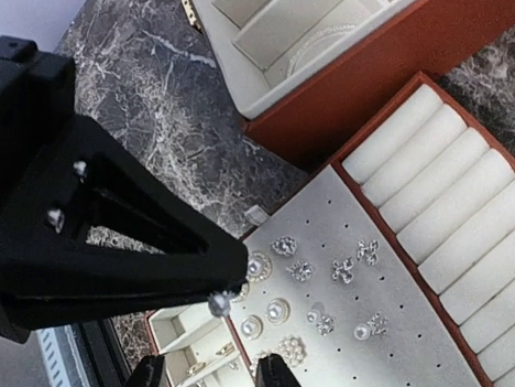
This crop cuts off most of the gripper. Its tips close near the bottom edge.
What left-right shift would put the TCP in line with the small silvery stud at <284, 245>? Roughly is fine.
Roughly 0.03m to the right for the small silvery stud at <284, 245>.
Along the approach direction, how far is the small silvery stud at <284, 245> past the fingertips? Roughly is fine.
0.08m more.
